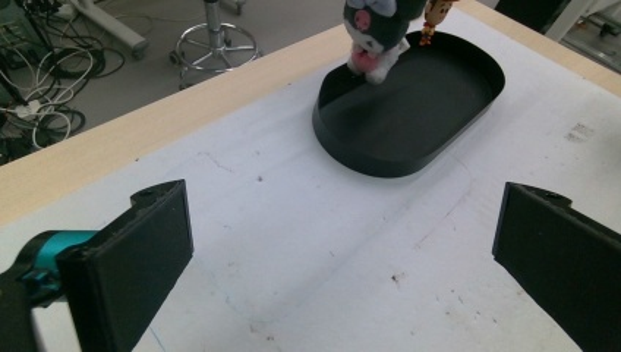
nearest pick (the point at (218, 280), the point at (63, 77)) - The point at (218, 280).
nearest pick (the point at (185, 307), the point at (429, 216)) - The point at (185, 307).
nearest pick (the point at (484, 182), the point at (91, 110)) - The point at (484, 182).
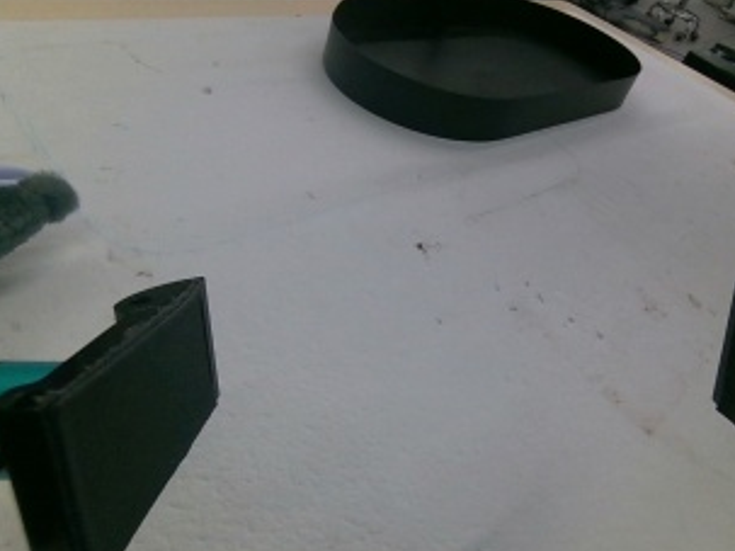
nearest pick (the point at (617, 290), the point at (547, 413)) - The point at (547, 413).
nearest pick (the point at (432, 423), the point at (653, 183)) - The point at (432, 423).
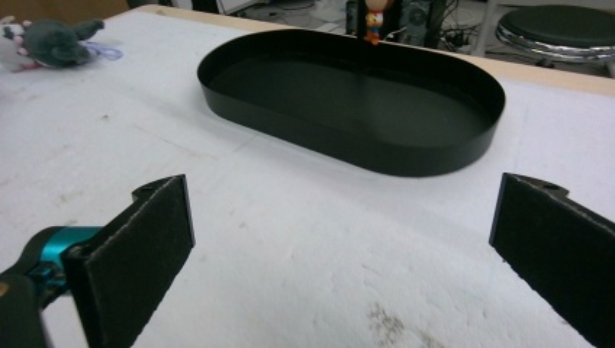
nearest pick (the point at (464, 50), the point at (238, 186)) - The point at (238, 186).
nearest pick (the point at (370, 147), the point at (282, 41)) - The point at (370, 147).
